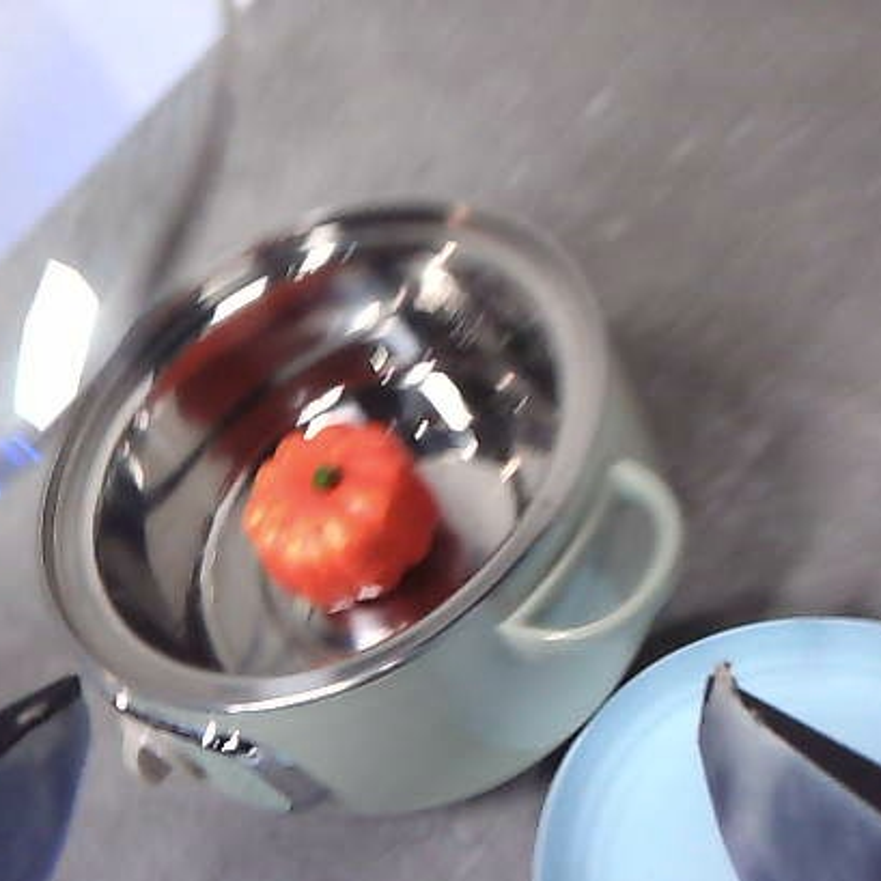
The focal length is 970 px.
You're trying to reach the pumpkin. Move left or right?
1) left
2) right

1

Which way to the blue plate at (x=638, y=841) from the tool tip, left or right?
1) left
2) right

2

In the direction the gripper is pointing, how far off is the pumpkin?
1) 10.2 cm
2) 6.6 cm
3) 15.9 cm
4) 24.8 cm

4

Estimate the camera's range to the blue plate.
1) 37.3 cm
2) 54.4 cm

1

Need the vertical delta between the gripper's pointing axis and the blue plate in end-effector coordinates.
1) up 17.9 cm
2) down 17.9 cm

2

